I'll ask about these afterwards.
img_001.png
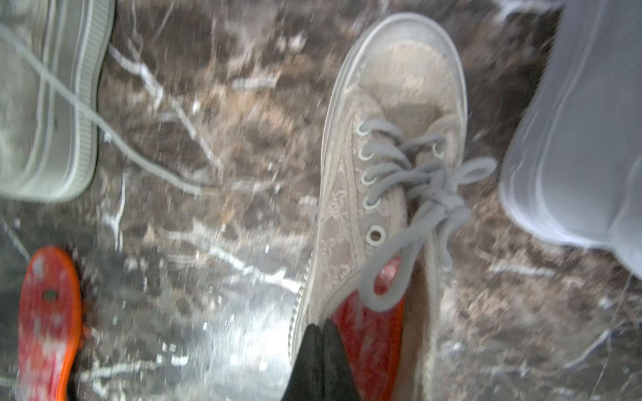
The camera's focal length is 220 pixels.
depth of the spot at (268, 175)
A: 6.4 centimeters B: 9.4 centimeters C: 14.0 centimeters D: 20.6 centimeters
D: 20.6 centimeters
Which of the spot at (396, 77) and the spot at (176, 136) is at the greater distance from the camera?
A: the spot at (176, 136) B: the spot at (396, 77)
A: the spot at (176, 136)
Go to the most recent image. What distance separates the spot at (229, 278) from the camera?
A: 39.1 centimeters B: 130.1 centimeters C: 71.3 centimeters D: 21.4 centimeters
D: 21.4 centimeters
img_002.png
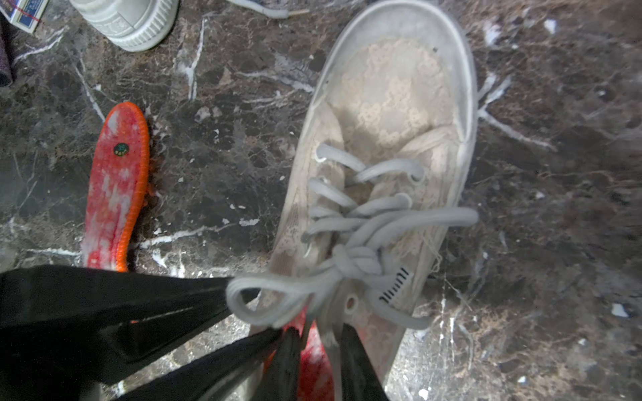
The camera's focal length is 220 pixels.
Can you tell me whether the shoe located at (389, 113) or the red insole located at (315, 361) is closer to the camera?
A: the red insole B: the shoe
A: the red insole
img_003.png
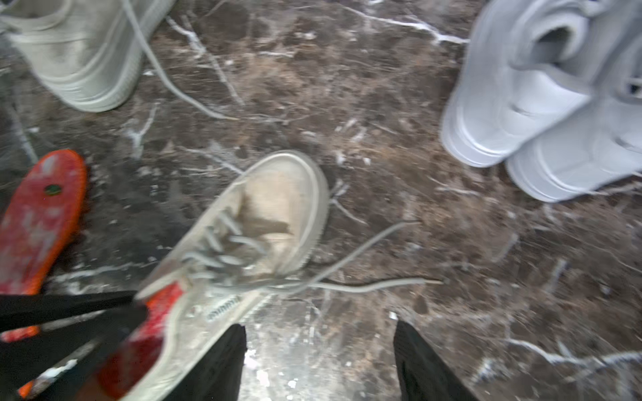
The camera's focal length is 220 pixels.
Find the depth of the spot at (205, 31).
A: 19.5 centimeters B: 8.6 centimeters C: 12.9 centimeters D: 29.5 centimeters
D: 29.5 centimeters
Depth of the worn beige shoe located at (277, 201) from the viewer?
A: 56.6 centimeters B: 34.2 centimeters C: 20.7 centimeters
C: 20.7 centimeters
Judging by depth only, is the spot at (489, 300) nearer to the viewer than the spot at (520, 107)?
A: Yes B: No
B: No
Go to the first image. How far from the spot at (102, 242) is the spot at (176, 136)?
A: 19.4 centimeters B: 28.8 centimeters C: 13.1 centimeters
C: 13.1 centimeters
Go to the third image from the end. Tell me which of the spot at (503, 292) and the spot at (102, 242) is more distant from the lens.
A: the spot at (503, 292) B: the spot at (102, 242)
B: the spot at (102, 242)
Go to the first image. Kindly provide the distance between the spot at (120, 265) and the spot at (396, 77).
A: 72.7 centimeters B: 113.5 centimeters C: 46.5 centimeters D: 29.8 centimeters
D: 29.8 centimeters
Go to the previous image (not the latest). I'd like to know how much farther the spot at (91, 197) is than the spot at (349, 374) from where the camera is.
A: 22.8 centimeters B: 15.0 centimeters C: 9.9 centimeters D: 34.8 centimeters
B: 15.0 centimeters
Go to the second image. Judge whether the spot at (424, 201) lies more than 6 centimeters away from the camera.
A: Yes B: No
A: Yes
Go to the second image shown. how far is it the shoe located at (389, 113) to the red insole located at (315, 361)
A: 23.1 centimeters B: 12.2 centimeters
B: 12.2 centimeters
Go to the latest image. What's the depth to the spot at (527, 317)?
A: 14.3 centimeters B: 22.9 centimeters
B: 22.9 centimeters
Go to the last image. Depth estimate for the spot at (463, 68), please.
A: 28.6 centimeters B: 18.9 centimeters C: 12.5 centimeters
A: 28.6 centimeters
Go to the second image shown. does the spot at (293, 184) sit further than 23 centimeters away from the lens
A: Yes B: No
B: No
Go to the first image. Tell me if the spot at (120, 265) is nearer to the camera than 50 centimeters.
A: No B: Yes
B: Yes
